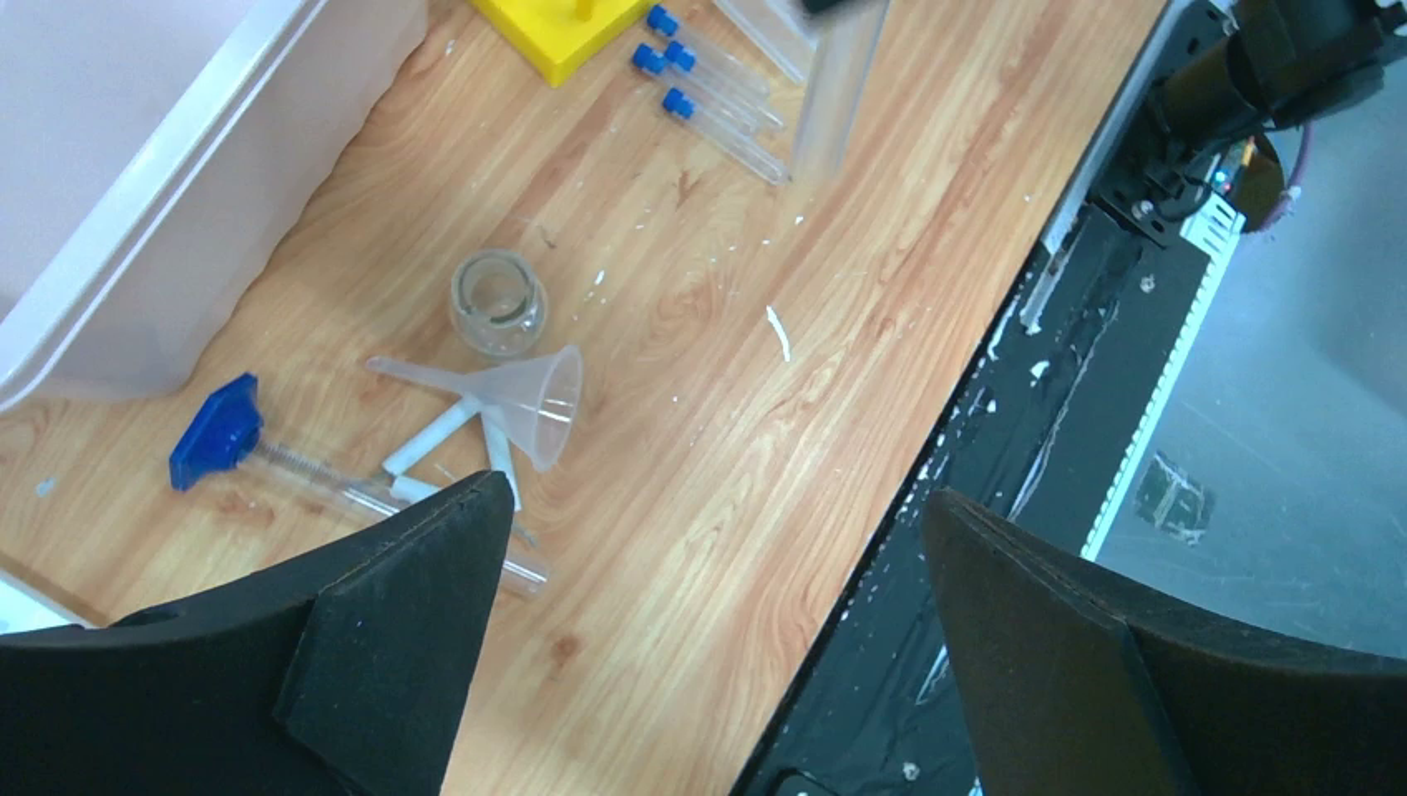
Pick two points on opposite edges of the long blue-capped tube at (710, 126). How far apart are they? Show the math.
Physical size ≈ 8.5 cm
Edges: (665, 95), (787, 179)
Apparent size = sqrt((787 - 665)^2 + (179 - 95)^2) = 148 px
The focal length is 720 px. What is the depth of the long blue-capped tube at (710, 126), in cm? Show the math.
Depth = focal length * physical size / apparent size = 720 * 8.5 / 148 = 41.4 cm
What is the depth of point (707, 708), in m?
0.379
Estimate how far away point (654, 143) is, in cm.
41.4
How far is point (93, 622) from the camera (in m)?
0.319
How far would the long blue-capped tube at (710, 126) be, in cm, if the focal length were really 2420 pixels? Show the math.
Depth = focal length * physical size / apparent size = 2420 * 8.5 / 148 = 139.0 cm
